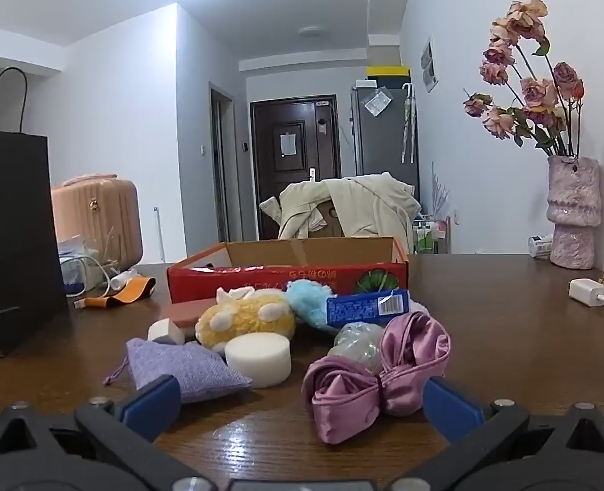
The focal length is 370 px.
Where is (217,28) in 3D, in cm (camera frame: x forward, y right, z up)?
(347.5, -89.2, 237.1)

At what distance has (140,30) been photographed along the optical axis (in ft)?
9.191

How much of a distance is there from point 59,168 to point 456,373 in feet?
12.701

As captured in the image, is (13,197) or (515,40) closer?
(13,197)

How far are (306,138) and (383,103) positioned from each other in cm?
198.4

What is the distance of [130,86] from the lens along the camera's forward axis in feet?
9.473

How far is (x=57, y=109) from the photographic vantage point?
299.4 centimetres

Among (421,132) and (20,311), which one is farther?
(421,132)

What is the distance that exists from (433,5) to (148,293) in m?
2.289

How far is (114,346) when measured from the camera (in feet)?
1.355

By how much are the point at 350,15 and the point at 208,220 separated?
2.602m

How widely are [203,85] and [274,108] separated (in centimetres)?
162.3

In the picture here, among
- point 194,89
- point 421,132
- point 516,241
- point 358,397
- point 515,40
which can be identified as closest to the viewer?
point 358,397

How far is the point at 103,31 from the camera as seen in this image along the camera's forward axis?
2.835 m

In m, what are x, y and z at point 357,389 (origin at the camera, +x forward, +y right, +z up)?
(0.245, 0.039, -0.100)

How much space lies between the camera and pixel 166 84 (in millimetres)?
2857

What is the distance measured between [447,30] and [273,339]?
2.054 metres

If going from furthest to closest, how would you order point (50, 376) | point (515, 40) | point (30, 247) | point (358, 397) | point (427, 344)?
point (515, 40) > point (30, 247) > point (50, 376) > point (427, 344) > point (358, 397)

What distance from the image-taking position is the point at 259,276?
0.481 metres

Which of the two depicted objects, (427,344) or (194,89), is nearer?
(427,344)

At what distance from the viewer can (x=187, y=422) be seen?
0.259 meters

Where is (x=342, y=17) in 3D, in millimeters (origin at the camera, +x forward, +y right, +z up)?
(3403, 413, 2431)

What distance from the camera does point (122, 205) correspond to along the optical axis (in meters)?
0.818
